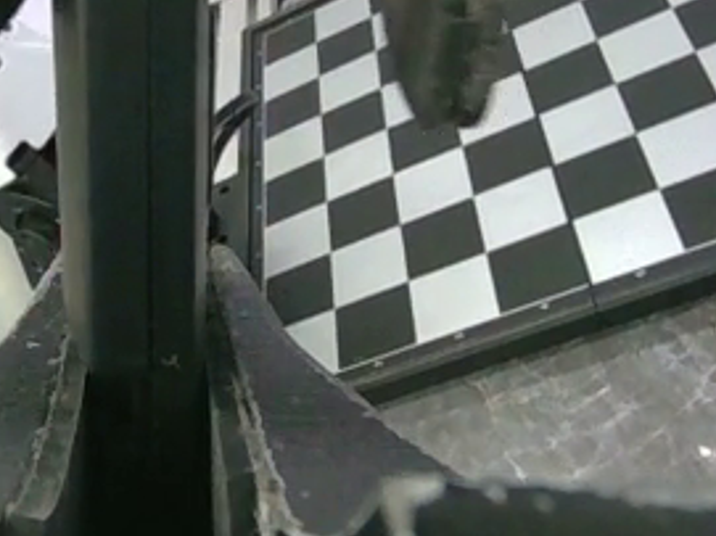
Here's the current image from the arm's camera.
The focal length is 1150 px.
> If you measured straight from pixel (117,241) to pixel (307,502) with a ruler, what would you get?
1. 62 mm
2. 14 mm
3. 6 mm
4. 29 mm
4
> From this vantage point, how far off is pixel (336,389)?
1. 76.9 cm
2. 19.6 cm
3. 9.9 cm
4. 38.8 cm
3
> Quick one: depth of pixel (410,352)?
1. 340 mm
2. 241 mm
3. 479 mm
3
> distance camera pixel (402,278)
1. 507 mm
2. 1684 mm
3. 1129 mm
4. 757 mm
1
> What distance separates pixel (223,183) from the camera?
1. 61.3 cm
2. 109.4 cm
1
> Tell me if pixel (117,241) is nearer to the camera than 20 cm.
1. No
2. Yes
2
